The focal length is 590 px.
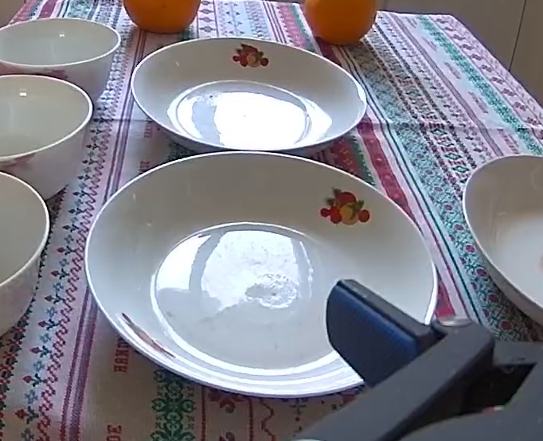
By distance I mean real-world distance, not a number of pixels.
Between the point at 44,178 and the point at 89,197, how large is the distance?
0.044m

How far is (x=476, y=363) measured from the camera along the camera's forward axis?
90 millimetres

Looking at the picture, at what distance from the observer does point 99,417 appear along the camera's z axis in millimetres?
246

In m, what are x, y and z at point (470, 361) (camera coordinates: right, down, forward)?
(0.032, 0.022, 0.089)

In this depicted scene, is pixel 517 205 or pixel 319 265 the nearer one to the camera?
pixel 319 265

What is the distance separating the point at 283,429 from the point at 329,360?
4.5 centimetres

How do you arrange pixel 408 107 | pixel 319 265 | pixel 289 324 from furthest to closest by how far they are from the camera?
pixel 408 107 > pixel 319 265 > pixel 289 324

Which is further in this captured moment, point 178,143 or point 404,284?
point 178,143

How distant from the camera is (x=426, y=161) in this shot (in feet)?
1.481

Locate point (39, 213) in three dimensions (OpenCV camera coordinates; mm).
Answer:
(-112, -2, 274)

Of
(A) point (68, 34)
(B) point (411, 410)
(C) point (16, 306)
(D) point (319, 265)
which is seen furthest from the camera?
(A) point (68, 34)

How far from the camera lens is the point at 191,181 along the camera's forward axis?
0.349 m

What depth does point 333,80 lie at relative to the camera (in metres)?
0.485

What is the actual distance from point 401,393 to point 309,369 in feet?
0.671

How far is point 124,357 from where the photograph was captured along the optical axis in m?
0.275

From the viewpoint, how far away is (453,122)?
507 millimetres

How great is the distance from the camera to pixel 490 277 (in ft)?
1.071

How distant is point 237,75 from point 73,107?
181mm

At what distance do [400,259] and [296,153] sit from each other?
0.379 ft

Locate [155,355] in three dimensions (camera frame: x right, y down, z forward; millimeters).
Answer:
(-46, 57, 242)

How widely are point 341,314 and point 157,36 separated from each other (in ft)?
1.685

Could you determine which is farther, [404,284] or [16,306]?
[404,284]

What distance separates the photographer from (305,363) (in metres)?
0.284
